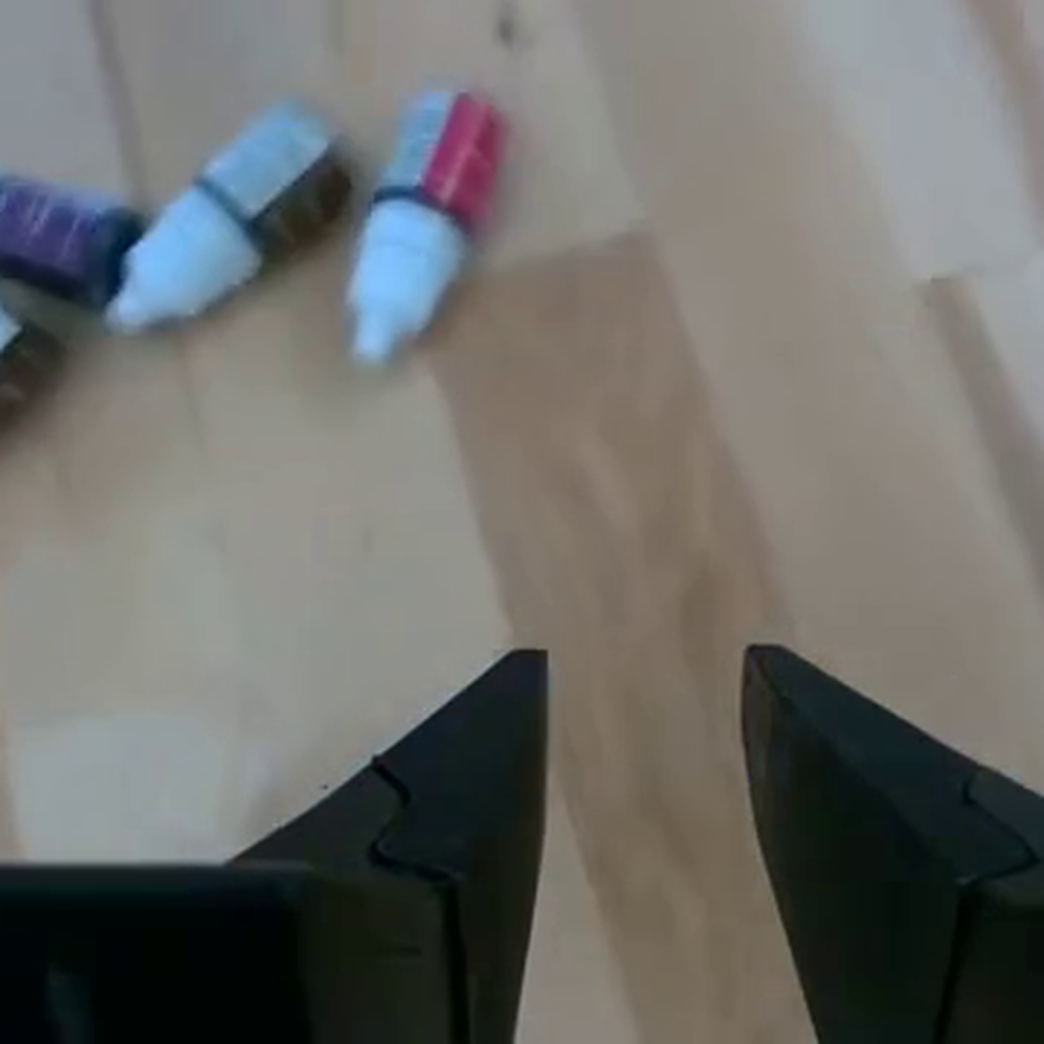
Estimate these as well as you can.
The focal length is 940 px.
For this image, determine the depth of the small white-capped bottle at x=433, y=192.
Answer: Roughly 0.157 m.
The small white-capped bottle at x=433, y=192 — how wide is it in reality?
Answer: Roughly 0.017 m.
Whats the length of the small white-capped bottle at x=433, y=192
Answer: Roughly 0.050 m.
